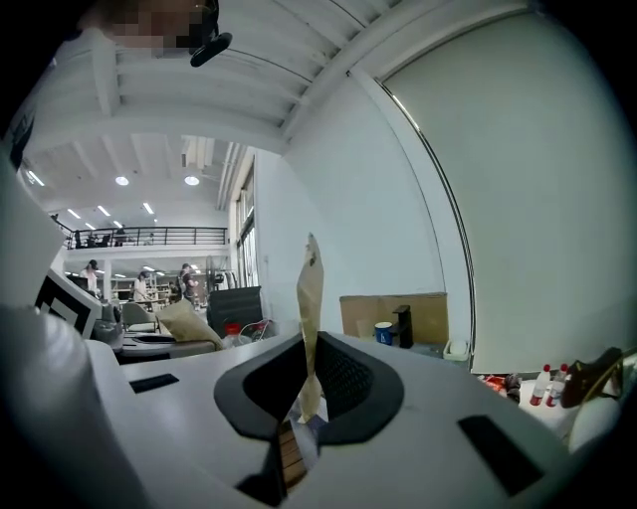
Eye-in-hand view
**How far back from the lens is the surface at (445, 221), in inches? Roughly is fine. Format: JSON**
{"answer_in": 19}

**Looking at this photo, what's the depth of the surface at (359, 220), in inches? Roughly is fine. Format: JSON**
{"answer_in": 33}

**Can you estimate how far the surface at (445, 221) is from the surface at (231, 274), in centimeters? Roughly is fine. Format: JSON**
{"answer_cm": 548}

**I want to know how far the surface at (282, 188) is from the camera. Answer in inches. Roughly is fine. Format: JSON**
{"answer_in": 64}

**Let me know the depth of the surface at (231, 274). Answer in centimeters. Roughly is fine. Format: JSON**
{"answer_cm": 468}

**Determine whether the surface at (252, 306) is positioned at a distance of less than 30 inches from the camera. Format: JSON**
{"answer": false}

